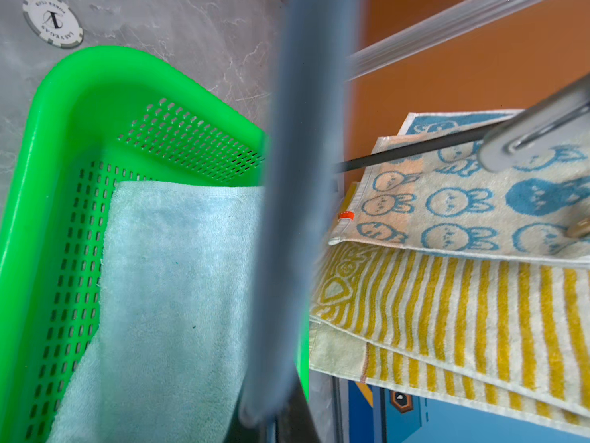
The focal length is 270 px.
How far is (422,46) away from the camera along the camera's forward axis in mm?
668

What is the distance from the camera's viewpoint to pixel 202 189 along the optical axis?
0.778 ft

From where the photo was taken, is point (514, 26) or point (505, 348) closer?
point (505, 348)

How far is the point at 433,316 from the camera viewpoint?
0.993ft

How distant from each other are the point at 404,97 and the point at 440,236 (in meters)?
0.489

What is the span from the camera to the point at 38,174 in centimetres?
11.6

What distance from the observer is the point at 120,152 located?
0.232 m

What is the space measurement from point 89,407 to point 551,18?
88.6 centimetres

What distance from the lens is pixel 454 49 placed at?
0.635 meters

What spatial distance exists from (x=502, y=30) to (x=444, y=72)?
0.384 feet

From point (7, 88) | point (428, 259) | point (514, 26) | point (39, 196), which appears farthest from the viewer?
point (514, 26)

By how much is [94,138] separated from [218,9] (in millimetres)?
281

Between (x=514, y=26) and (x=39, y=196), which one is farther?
(x=514, y=26)

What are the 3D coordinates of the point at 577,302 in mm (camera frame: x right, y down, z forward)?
(242, 65, 258)

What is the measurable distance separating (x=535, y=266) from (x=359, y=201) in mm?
201

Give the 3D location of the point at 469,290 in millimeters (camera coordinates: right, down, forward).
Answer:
(186, 69, 311)

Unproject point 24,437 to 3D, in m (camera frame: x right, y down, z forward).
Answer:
(-0.185, 0.138, 0.173)

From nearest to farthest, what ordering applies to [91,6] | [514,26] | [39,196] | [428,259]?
1. [39,196]
2. [91,6]
3. [428,259]
4. [514,26]

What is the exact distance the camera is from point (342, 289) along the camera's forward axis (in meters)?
0.404

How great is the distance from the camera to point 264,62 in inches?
17.93

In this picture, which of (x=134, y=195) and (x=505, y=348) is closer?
(x=134, y=195)

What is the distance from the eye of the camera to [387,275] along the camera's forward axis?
372 millimetres

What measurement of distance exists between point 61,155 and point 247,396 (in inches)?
5.62
